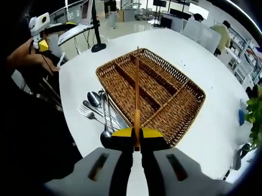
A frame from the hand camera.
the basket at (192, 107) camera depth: 10.4 in
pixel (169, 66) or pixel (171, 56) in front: pixel (169, 66)
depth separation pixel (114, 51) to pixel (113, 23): 118.3 in
